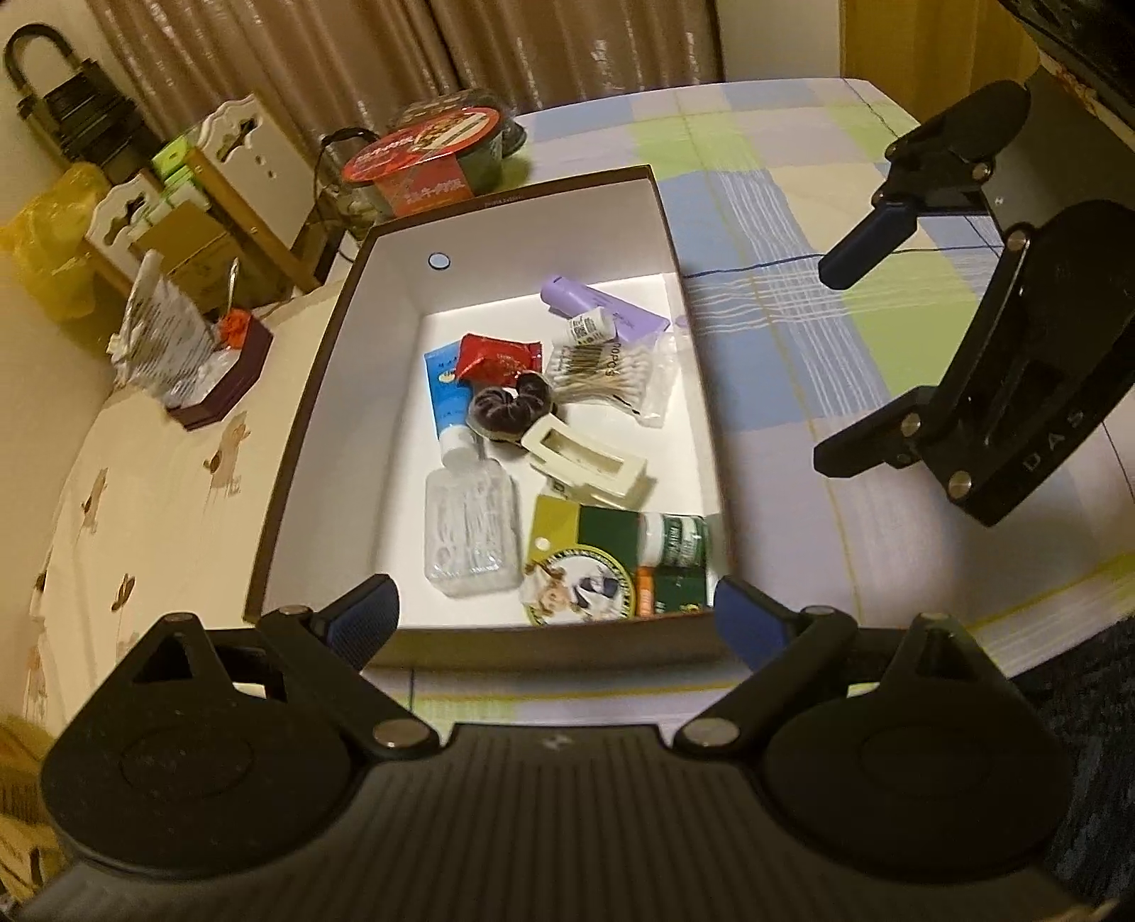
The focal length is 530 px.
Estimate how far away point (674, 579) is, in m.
0.300
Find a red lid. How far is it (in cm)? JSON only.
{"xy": [451, 132], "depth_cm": 52.7}
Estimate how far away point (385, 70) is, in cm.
125.7
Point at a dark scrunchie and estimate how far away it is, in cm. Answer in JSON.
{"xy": [502, 418], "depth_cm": 35.8}
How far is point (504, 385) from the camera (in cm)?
42.2
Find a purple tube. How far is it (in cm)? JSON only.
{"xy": [569, 299], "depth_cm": 43.2}
